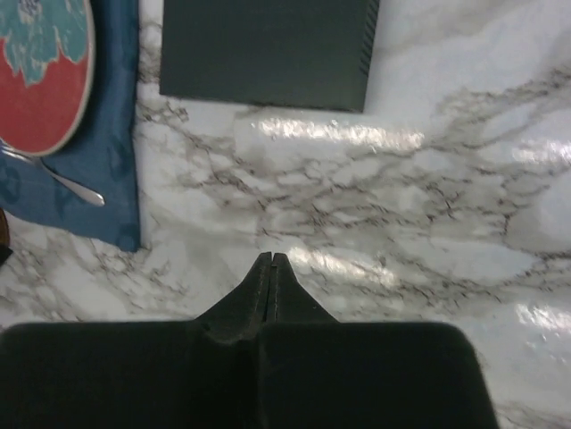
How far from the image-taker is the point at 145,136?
0.32 metres

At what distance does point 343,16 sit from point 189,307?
26.7 cm

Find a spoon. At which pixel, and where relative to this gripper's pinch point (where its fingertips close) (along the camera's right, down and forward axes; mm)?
(72,183), offset (-221, -54, 216)

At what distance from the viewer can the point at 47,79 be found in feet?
1.17

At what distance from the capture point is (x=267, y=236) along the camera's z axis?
27.6 cm

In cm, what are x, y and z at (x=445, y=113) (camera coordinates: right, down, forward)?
(9.4, -6.1, 20.7)

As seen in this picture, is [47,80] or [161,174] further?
[47,80]

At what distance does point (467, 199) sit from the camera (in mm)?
208

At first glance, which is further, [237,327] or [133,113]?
[133,113]

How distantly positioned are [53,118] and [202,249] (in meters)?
0.21

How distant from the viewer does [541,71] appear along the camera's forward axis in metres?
0.18

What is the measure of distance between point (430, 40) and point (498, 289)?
15.3cm

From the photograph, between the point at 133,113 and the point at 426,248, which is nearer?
the point at 426,248

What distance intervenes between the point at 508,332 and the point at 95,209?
373 mm

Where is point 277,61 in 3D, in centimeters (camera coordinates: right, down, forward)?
(-0.7, -9.9, 22.4)

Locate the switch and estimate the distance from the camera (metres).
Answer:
(268, 49), 0.226 metres

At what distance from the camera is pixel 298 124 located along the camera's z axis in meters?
0.25

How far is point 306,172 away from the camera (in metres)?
0.25

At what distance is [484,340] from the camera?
0.21 m
